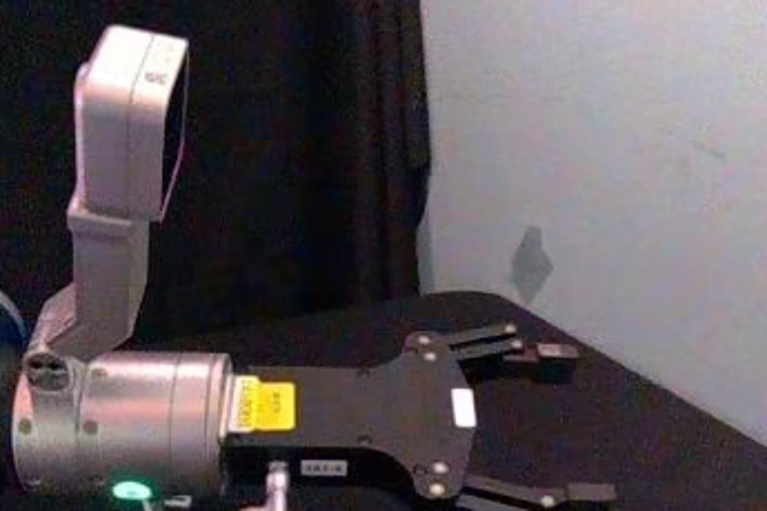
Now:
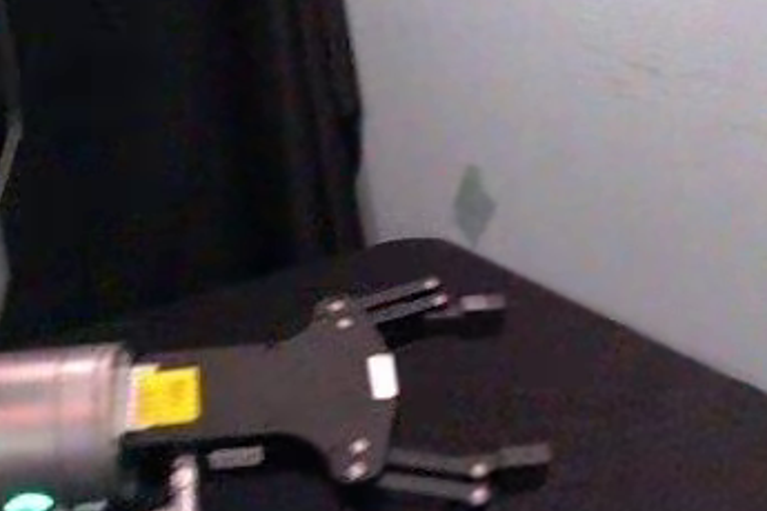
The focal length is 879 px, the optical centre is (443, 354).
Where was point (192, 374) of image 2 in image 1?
[290, 388]
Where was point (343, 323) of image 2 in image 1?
[429, 356]
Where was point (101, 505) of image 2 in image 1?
[186, 501]
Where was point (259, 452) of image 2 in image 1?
[343, 465]
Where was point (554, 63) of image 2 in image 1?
[625, 137]
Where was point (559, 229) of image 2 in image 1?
[614, 293]
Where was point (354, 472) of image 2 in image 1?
[435, 490]
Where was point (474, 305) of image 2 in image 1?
[549, 352]
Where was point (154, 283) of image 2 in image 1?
[217, 308]
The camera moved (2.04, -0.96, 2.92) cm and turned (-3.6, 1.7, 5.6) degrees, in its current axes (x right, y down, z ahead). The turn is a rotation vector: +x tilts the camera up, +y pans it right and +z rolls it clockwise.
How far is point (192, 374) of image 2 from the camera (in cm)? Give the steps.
Match in image 1: (290, 388)
Lens distortion: small
Without the rotation = (290, 388) rotated by (3.6, -1.7, -5.6) degrees = (265, 349)
Disparity in x = 265 − 192 = 73 px
Pixels from centre = 265 − 443 = -178 px
Depth = (focal length × move right − pixels from centre × move ahead) ÷ disparity = (879 × 2.04 − (-178) × 2.92) ÷ 73 = (1793.16 − (-519.76)) ÷ 73 = 2312.92 ÷ 73 = 31.7 cm
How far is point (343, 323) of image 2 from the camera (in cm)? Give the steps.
Match in image 1: (429, 356)
Lens distortion: small
Without the rotation = (429, 356) rotated by (3.6, -1.7, -5.6) degrees = (400, 303)
Disparity in x = 400 − 343 = 57 px
Pixels from centre = 400 − 443 = -43 px
Depth = (focal length × move right − pixels from centre × move ahead) ÷ disparity = (879 × 2.04 − (-43) × 2.92) ÷ 57 = (1793.16 − (-125.56)) ÷ 57 = 1918.72 ÷ 57 = 33.7 cm
